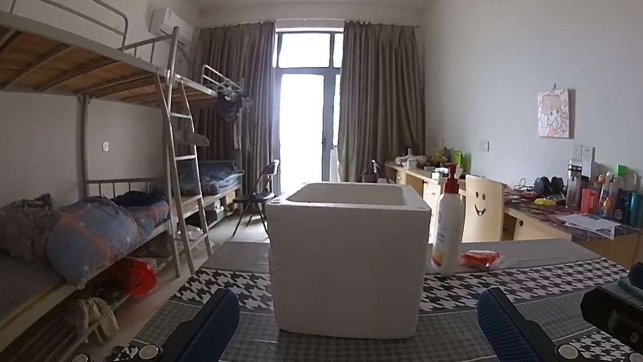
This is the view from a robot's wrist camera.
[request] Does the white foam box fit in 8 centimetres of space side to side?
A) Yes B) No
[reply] B) No
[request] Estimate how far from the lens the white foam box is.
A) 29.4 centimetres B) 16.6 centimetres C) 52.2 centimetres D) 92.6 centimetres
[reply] A) 29.4 centimetres
